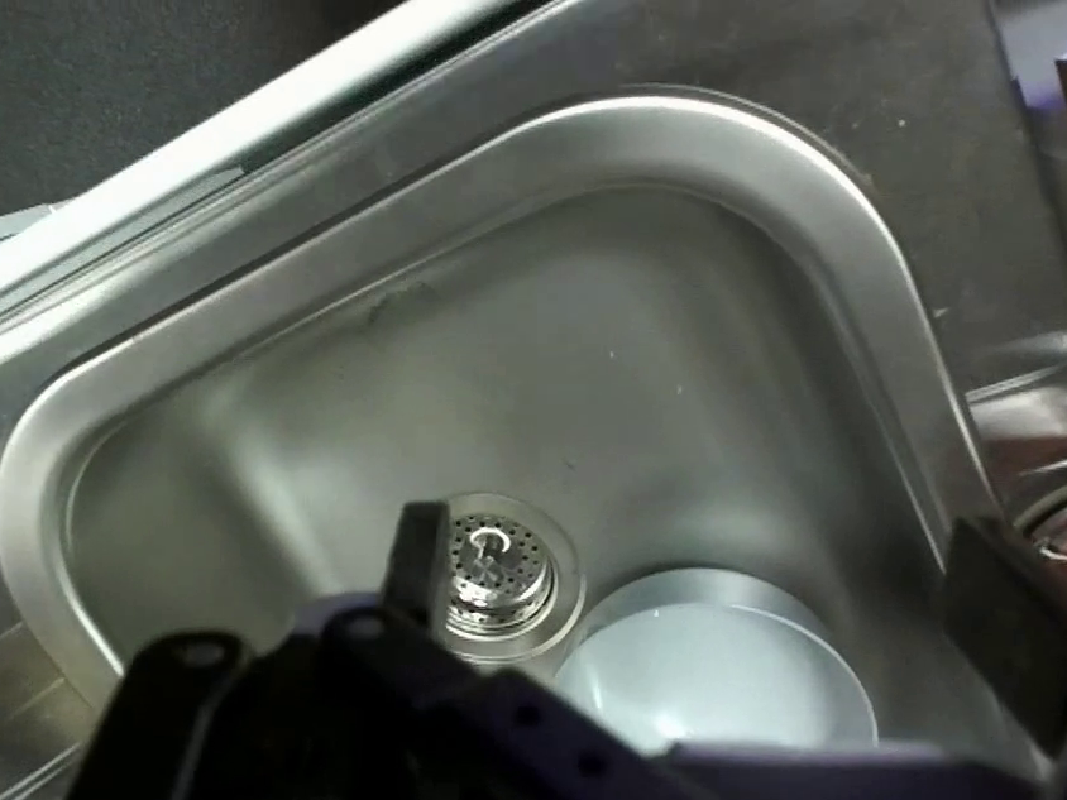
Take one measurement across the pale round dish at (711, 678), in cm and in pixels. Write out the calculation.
Physical size ≈ 15.0 cm
Edges: (564, 660), (842, 656)
Size in pixels = √((842 - 564)² + (660 - 656)²) = 278 px
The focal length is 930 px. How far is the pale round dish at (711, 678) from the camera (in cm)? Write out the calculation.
Depth = focal length · physical size / size in pixels = 930 · 15.0 / 278 = 50.2 cm
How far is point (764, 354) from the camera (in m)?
0.469
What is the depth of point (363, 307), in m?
0.482
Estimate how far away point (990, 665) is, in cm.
14.4
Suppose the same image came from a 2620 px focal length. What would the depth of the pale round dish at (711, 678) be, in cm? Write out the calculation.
Depth = focal length · physical size / size in pixels = 2620 · 15.0 / 278 = 141.4 cm
